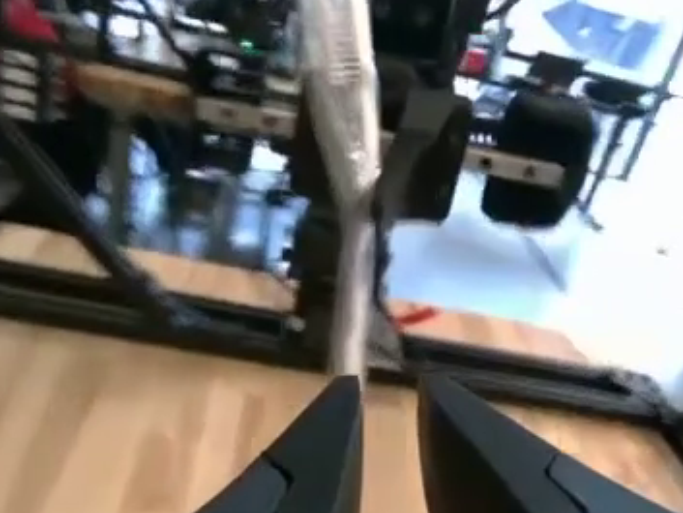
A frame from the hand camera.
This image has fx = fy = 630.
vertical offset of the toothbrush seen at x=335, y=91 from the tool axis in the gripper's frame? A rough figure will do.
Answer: Go 5 cm up.
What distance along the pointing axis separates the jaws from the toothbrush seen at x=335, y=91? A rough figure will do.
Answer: Close to 11 cm.
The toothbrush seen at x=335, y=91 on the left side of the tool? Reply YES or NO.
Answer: YES
